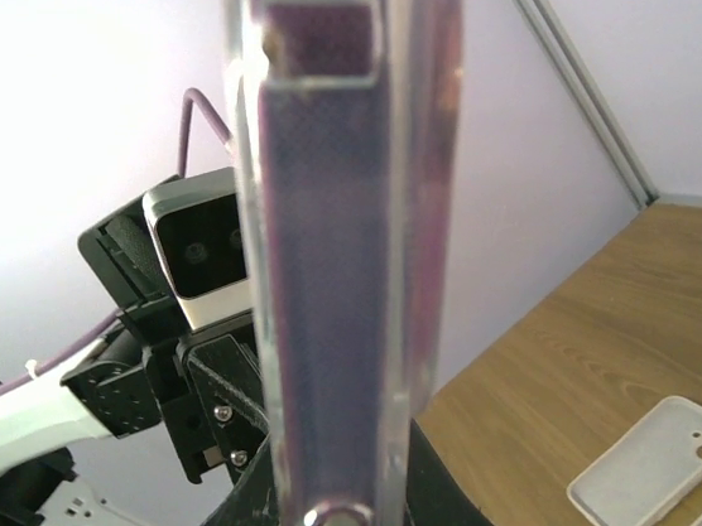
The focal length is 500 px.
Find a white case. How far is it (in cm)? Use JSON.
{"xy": [630, 488], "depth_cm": 45.2}
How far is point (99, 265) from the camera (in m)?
0.28
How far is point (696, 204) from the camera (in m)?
0.71
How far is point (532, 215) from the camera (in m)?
0.80
